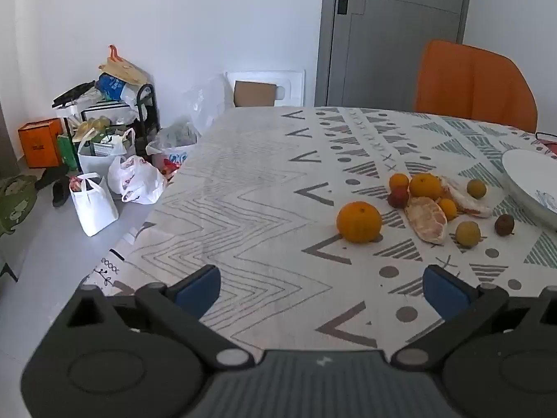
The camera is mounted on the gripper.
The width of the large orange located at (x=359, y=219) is 0.044 m.
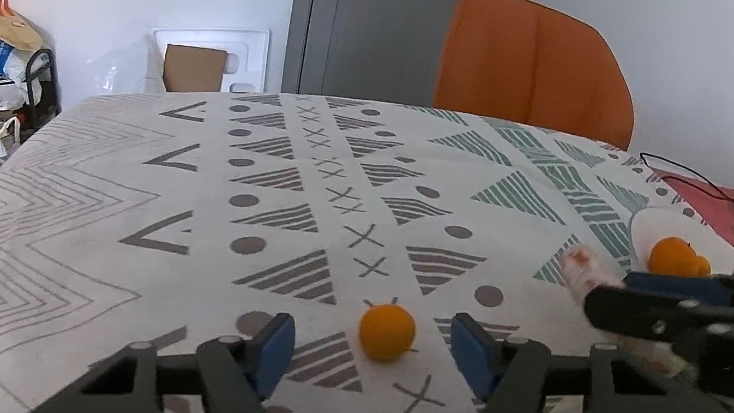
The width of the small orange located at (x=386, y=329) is 0.024 m.
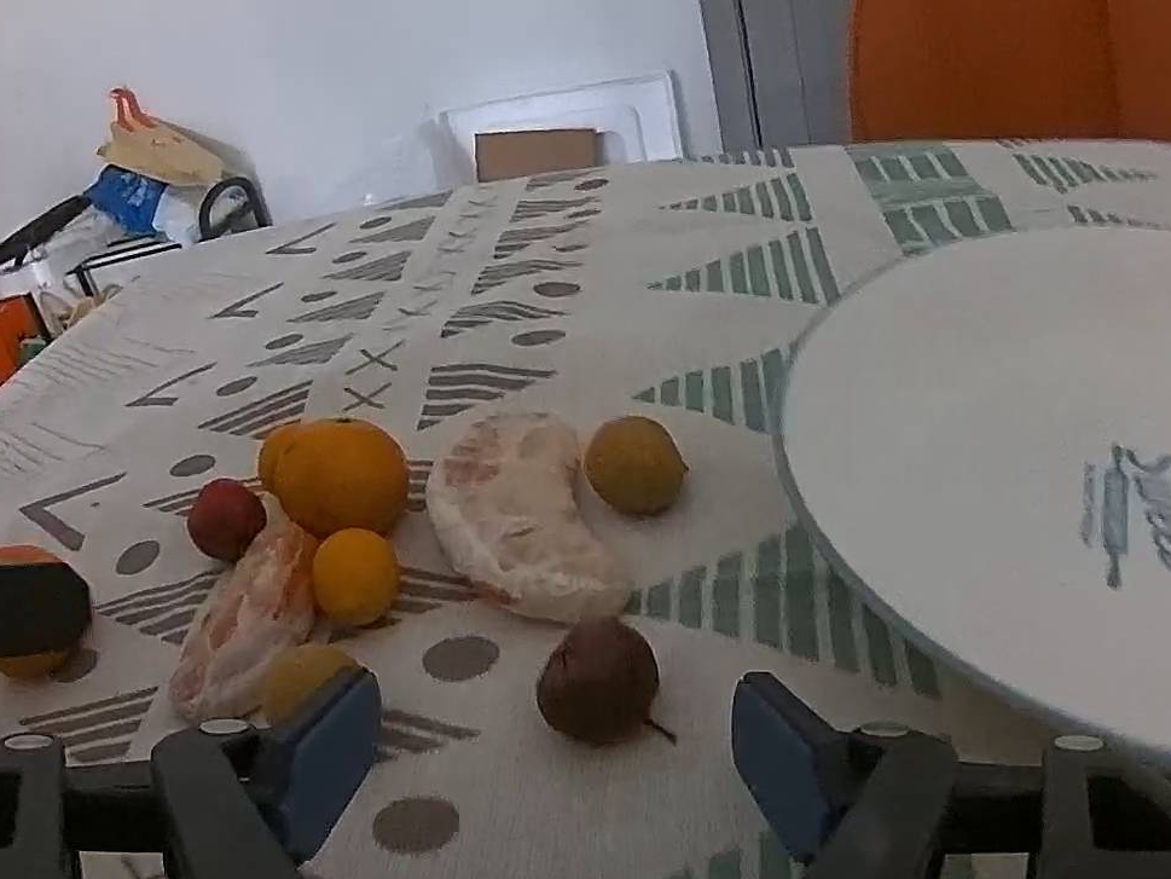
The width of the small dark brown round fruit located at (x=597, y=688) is 0.023 m.
